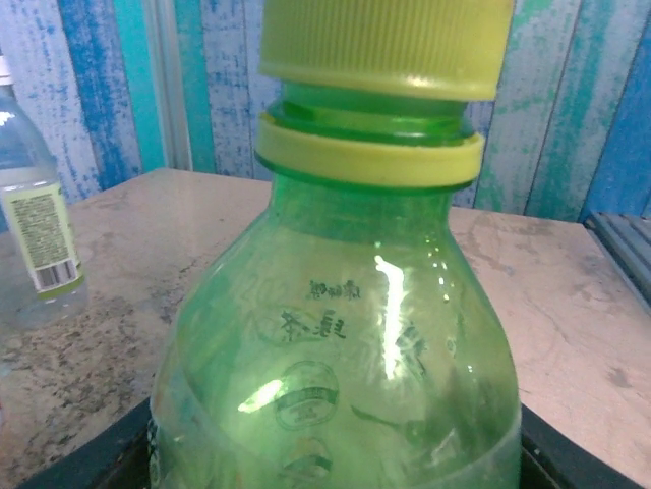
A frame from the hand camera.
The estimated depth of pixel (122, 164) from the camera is 66.2 cm.
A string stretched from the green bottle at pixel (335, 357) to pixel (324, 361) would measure 0.2 cm.
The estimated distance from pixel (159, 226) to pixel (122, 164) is 23.2 cm.
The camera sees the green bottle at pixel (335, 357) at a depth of 7.2 cm.
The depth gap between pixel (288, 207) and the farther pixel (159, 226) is 42.4 cm.
